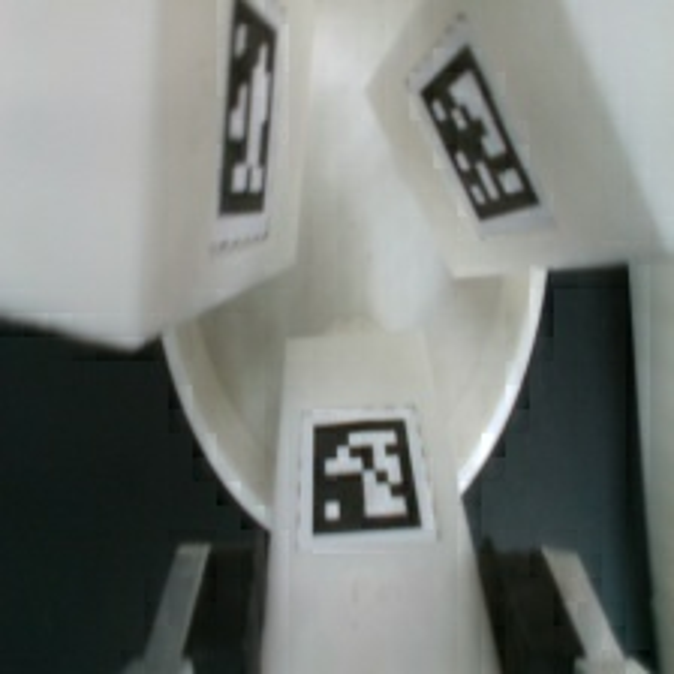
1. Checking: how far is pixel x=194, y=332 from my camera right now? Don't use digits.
fourteen centimetres
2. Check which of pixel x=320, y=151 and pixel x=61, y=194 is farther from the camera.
pixel x=320, y=151
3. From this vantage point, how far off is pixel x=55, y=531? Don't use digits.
fifteen centimetres
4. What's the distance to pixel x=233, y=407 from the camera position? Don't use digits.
fourteen centimetres
